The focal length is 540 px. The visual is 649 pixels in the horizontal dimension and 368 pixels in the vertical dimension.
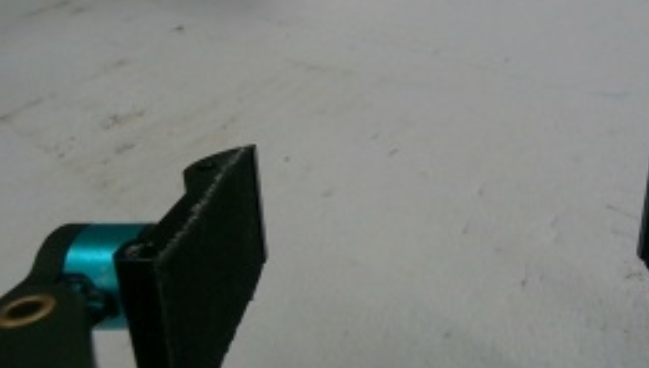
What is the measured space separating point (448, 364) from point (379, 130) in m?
0.115

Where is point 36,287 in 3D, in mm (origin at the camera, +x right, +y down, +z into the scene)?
(-35, 12, 71)

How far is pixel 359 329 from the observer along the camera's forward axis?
6.12 inches

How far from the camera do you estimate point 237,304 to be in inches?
3.69

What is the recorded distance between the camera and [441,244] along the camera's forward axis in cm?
17.3

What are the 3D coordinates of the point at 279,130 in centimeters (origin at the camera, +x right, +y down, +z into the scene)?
(-1.9, -2.4, 24.7)

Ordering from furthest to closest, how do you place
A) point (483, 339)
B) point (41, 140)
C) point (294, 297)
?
point (41, 140) → point (294, 297) → point (483, 339)

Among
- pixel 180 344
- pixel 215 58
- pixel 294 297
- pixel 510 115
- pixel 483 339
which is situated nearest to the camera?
pixel 180 344

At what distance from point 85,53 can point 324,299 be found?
0.282 metres

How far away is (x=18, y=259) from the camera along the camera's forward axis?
0.701 ft

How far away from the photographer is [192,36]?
35.9 centimetres

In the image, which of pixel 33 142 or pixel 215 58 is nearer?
pixel 33 142

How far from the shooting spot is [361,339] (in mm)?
153

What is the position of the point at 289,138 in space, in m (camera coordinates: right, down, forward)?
(-0.014, -0.020, 0.241)

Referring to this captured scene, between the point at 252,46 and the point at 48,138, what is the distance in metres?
0.118

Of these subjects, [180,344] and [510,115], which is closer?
[180,344]

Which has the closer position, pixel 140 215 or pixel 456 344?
pixel 456 344

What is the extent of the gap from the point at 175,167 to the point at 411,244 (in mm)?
115

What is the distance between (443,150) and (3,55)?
328 mm

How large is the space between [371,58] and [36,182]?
16.7 cm

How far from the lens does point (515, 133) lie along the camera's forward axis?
209mm

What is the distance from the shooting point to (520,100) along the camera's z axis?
226 millimetres

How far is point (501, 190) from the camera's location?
0.186 meters
